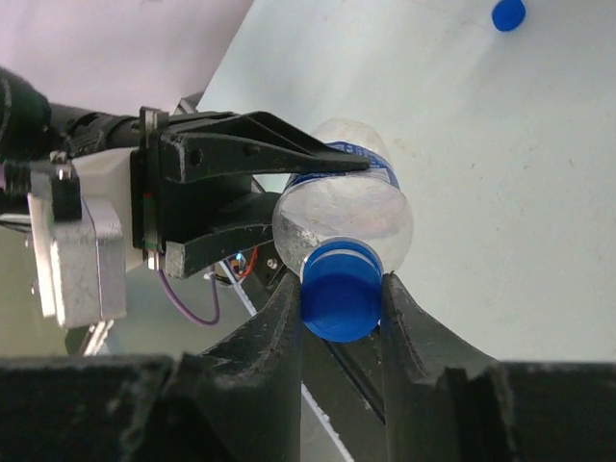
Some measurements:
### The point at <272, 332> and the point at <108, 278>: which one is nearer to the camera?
point at <272, 332>

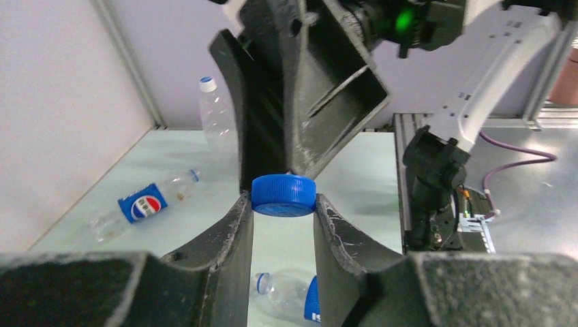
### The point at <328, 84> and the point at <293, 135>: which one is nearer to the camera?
point at <293, 135>

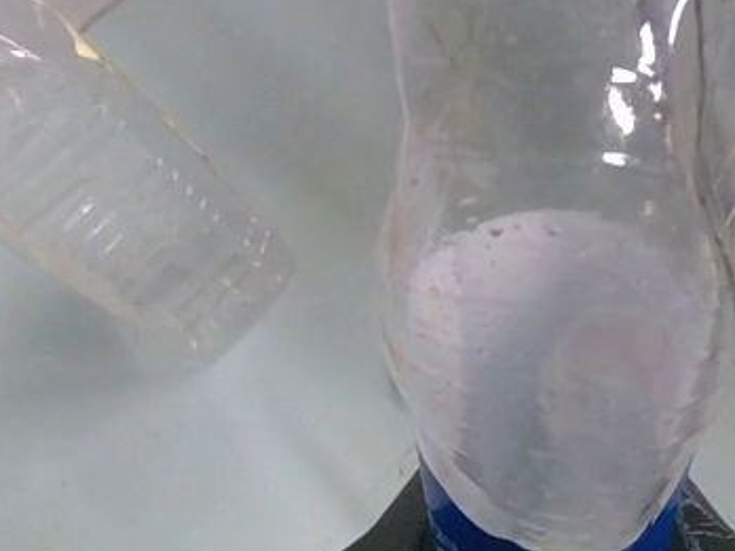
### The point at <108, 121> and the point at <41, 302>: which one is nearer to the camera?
point at <108, 121>

